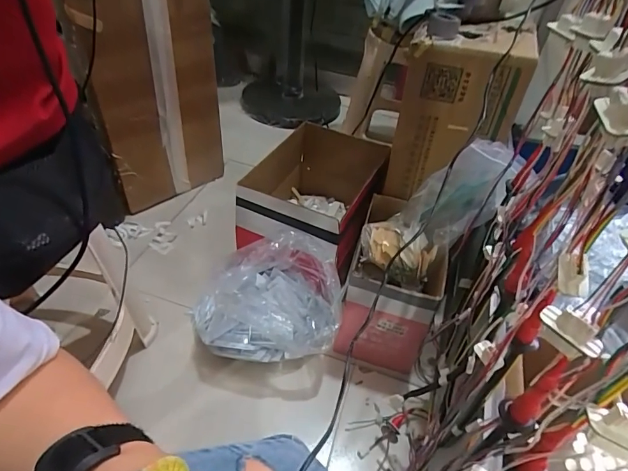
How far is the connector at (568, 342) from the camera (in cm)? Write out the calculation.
Edge pixels: (541, 312), (598, 357)
True size ≈ 5.1 cm
Size in pixels = √((598 − 541)² + (357 − 312)²) = 73 px
Focal length ≈ 420 px
Depth = focal length × true size ÷ size in pixels = 420 × 5.1 ÷ 73 = 29.3 cm
